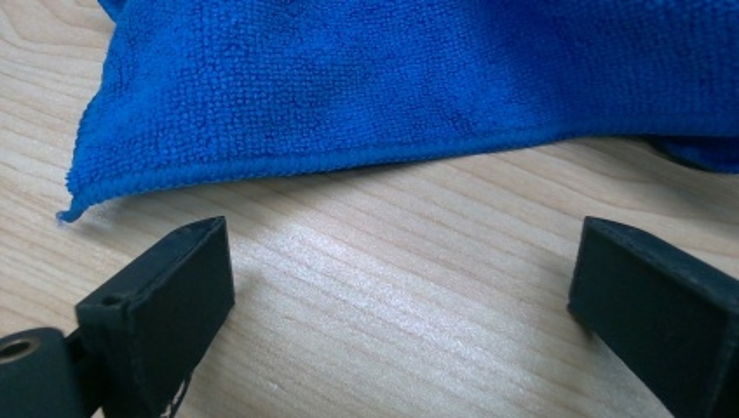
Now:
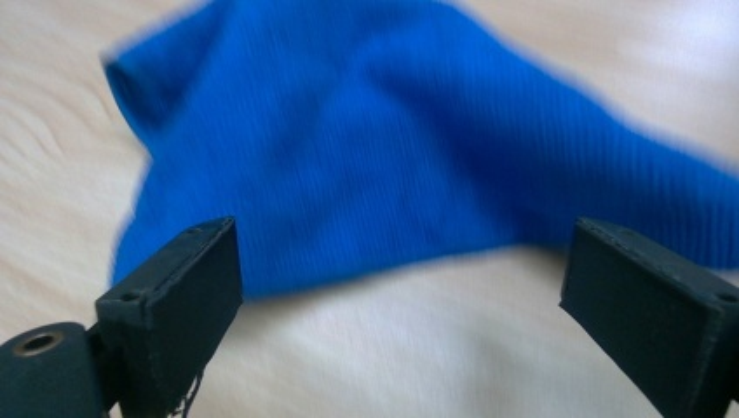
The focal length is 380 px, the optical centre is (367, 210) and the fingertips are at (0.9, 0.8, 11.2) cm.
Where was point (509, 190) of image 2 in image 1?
[554, 70]
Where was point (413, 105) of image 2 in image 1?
out of view
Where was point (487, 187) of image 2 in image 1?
[525, 68]
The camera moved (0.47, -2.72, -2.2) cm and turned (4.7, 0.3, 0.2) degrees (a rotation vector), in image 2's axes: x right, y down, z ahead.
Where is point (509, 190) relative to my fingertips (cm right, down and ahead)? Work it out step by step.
Same point in image 1: (554, 70)
Lens distortion: small
With the camera's turn undone = (554, 70) rotated by (-4.7, -0.3, -0.2) degrees = (546, 104)
Disparity in y = 104 - 190 = -86 px
Pixels from centre = 104 - 210 = -106 px
Depth = (focal length × move down - pixels from centre × move ahead) / disparity = (380 × (-2.72) - (-106) × (-2.2)) / (-86) = (-1033.6 - 233.2) / (-86) = -1266.8 / (-86) = 14.7 cm
Right of the camera = (x - centre x) × depth / focal length = (509 - 367) × 14.7 / 380 = 5.5 cm
Down from the camera = (y - centre y) × depth / focal length = (190 - 210) × 14.7 / 380 = -0.8 cm
From the fingertips = (right, down, depth) - fingertips = (5.5, -0.8, 14.7) - (0.9, 0.8, 11.2) = (4.6, -1.6, 3.5) cm
If I closed now, would that point be between the fingertips? no
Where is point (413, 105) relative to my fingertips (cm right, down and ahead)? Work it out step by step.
Same point in image 1: out of view, so can't triangulate
Depth ≈ 16.4 cm
Right of the camera = (x - centre x) × depth / focal length = (413 - 367) × 16.4 / 380 = 2.0 cm
Down from the camera = (y - centre y) × depth / focal length = (105 - 210) × 16.4 / 380 = -4.5 cm
From the fingertips = (right, down, depth) - fingertips = (2.0, -4.5, 16.4) - (0.9, 0.8, 11.2) = (1.1, -5.3, 5.2) cm
If I closed now, would that point be between the fingertips? no
